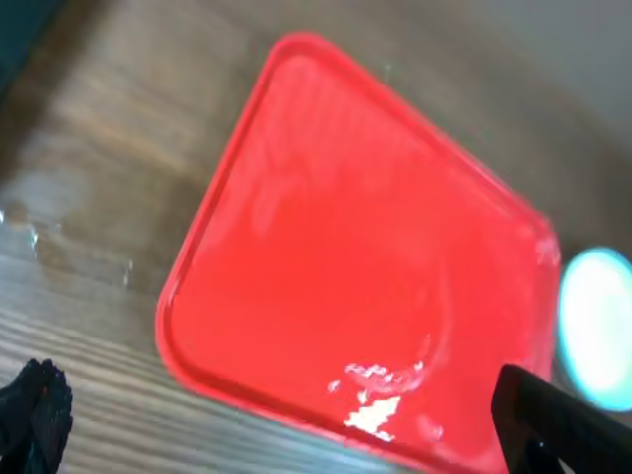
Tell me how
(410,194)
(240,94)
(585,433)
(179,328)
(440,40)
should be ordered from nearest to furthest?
(585,433), (179,328), (240,94), (410,194), (440,40)

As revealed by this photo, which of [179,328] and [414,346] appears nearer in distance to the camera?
[179,328]

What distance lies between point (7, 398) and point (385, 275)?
328mm

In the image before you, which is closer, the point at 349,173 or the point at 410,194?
the point at 349,173

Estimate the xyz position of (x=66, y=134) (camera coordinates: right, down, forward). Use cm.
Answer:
(-15.6, -6.4, 25.4)

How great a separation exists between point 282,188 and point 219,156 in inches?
2.18

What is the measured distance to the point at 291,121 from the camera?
350mm

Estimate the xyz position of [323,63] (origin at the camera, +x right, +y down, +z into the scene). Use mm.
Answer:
(6, -152, 376)

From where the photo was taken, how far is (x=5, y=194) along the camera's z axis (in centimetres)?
23.1

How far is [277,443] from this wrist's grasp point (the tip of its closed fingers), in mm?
234

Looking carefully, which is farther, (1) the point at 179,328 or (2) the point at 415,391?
(2) the point at 415,391

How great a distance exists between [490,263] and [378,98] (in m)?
0.210

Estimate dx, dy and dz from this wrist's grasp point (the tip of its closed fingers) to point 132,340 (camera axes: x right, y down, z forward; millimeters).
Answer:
(-106, 30, 162)

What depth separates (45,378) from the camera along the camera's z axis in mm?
83

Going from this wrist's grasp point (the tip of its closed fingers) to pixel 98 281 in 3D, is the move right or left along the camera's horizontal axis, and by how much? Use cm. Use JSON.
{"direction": "left", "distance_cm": 12.5}

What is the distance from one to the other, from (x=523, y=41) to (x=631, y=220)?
32.2cm

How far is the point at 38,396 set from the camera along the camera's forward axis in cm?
8.0

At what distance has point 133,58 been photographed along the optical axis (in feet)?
0.939

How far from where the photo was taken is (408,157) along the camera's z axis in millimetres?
421

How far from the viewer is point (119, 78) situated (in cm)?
27.9

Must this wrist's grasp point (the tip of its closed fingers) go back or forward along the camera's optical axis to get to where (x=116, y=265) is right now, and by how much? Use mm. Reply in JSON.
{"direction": "forward", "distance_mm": 164}

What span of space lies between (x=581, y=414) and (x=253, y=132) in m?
0.293

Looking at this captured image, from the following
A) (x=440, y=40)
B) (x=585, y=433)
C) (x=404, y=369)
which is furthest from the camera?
(x=440, y=40)

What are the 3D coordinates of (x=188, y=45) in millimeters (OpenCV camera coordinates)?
(-95, -143, 312)

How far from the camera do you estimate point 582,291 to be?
1.775 ft

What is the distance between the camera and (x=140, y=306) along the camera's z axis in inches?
10.34

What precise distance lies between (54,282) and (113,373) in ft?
0.212
